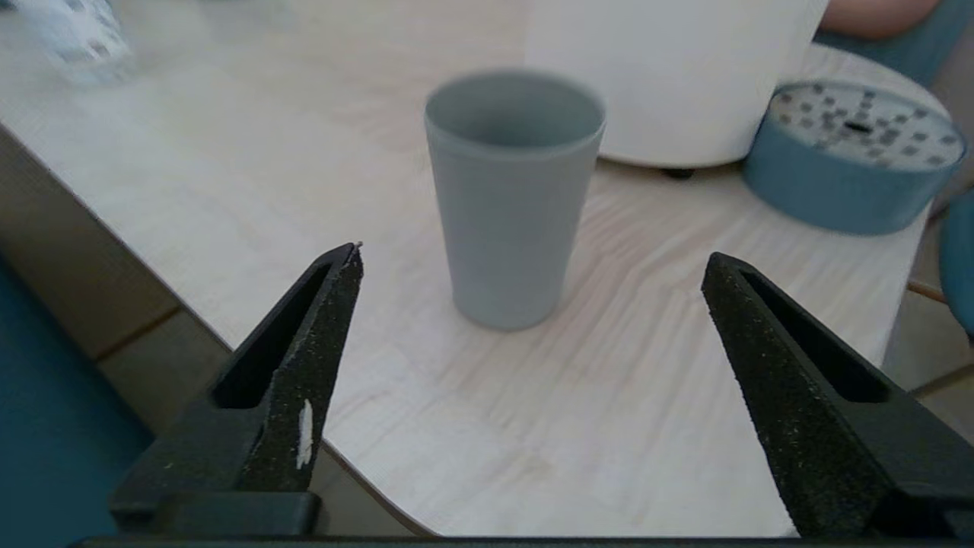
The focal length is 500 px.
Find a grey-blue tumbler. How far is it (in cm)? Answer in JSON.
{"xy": [514, 195], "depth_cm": 21.6}
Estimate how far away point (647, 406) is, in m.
0.251
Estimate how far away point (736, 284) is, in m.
0.116
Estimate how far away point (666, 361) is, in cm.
27.0
